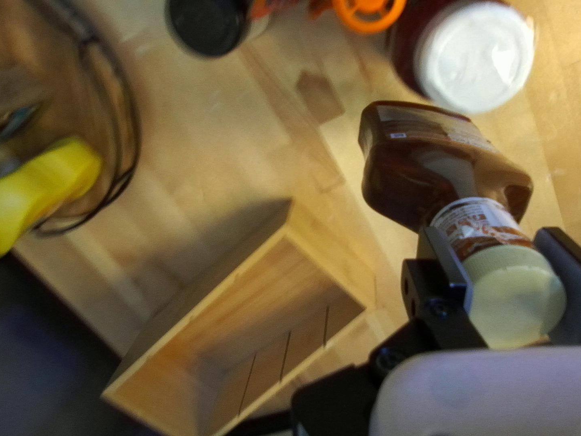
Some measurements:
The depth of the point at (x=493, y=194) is 16.6 cm.
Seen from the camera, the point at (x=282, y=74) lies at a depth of 36.1 cm.
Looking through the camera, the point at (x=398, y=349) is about 10.4 cm away.
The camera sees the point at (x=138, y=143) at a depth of 39.7 cm.
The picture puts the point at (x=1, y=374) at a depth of 59.6 cm.
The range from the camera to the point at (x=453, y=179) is 17.3 cm.
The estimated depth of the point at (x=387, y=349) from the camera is 10.4 cm.
